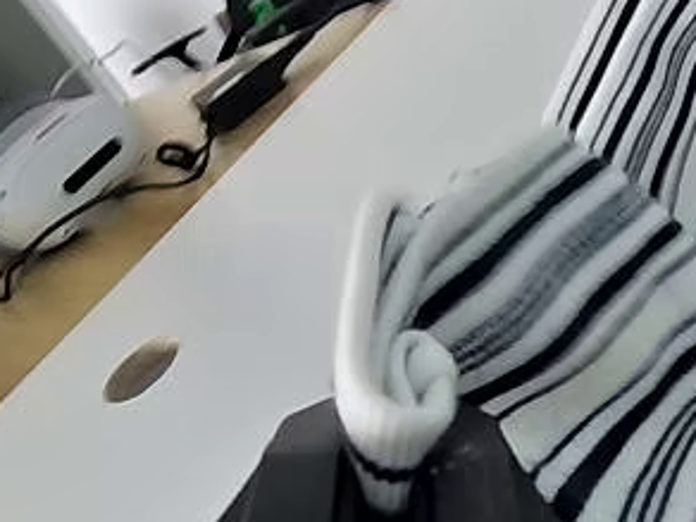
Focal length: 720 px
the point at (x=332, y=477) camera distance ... 68 mm
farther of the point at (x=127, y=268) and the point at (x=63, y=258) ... the point at (x=63, y=258)
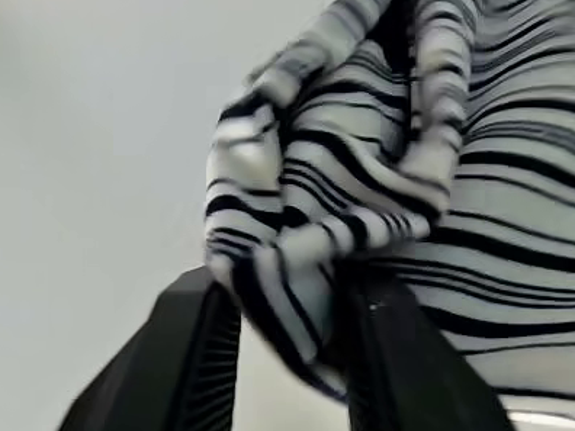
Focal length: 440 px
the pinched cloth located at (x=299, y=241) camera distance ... 77 mm
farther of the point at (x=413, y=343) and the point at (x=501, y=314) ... the point at (x=501, y=314)
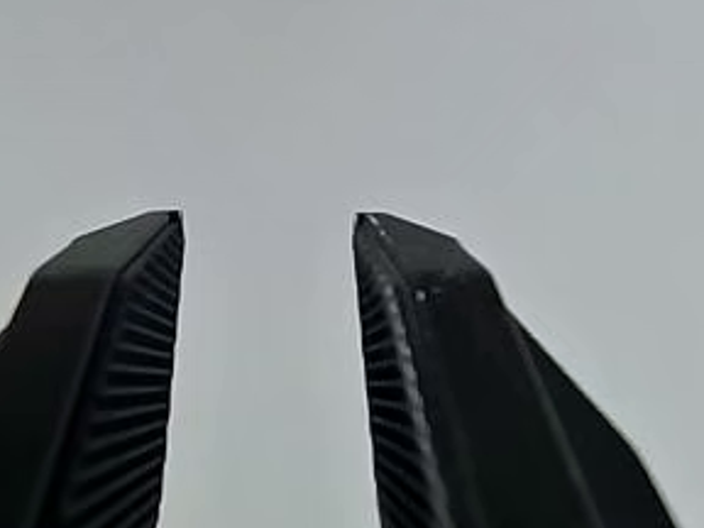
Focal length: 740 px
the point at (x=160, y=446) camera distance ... 76 mm
